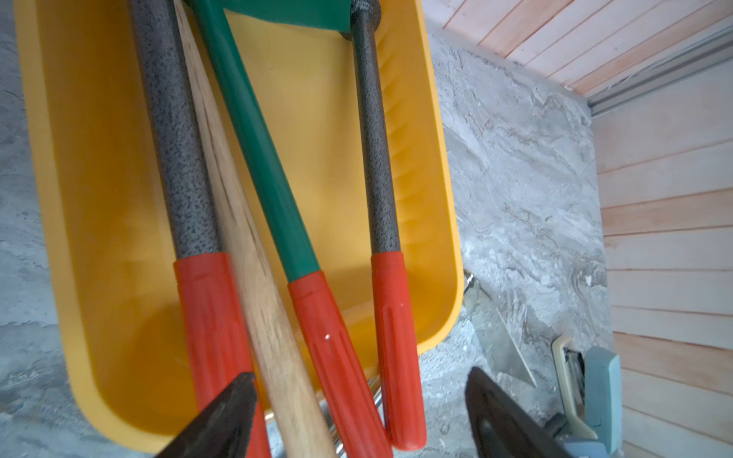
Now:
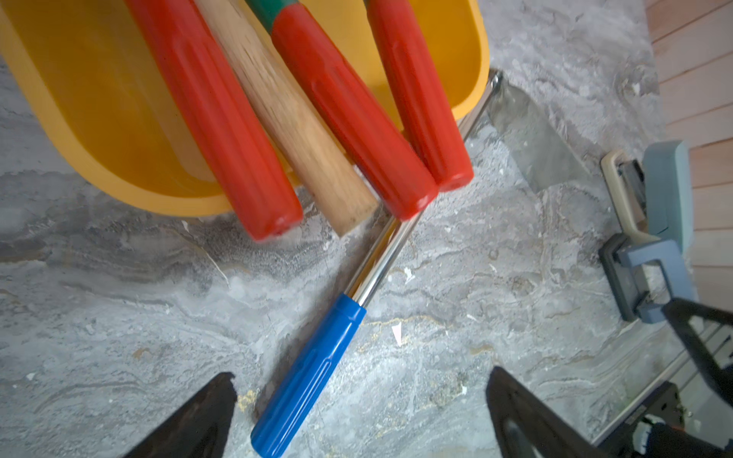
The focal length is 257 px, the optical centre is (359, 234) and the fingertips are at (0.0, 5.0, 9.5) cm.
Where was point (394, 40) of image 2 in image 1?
[386, 302]
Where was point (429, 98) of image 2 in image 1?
[402, 366]
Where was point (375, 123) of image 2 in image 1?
[353, 396]
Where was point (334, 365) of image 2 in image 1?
out of view
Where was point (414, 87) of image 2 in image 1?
[393, 354]
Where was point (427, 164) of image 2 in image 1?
[389, 429]
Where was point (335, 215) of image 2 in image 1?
out of view
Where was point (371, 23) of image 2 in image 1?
[372, 280]
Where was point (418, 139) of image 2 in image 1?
[387, 400]
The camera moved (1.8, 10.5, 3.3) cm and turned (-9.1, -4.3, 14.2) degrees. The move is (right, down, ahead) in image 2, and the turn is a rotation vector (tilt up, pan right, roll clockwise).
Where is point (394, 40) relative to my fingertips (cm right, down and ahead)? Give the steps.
Match in image 1: (386, 302)
Lens distortion: small, but non-square pixels can throw off triangulation
Depth by eye ≈ 13.5 cm
Right of the camera ≈ 1.9 cm
Down from the camera ≈ -9.6 cm
Offset = (right, down, depth) - fingertips = (1.9, -9.6, 13.5) - (0.0, 5.0, 9.5) = (1.9, -14.6, 4.0) cm
Is that point where the fingertips would close? no
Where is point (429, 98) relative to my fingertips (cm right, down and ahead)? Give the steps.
Match in image 1: (402, 366)
Lens distortion: small, but non-square pixels can throw off triangulation
Depth by eye ≈ 13.1 cm
Right of the camera ≈ 3.6 cm
Down from the camera ≈ -6.5 cm
Offset = (right, down, depth) - fingertips = (3.6, -6.5, 13.1) - (0.0, 5.0, 9.5) = (3.6, -11.5, 3.6) cm
Is that point where the fingertips would close? no
